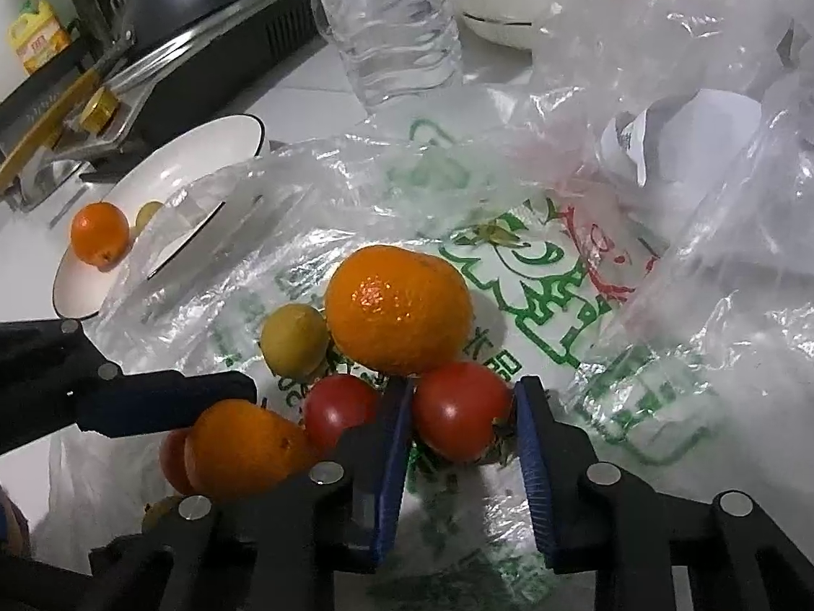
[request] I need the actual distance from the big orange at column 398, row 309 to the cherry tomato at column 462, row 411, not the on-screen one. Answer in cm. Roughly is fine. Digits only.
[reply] 3
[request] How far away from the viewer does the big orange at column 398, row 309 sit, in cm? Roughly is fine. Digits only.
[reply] 12
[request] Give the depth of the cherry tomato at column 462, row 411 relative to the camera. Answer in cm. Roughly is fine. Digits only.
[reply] 11
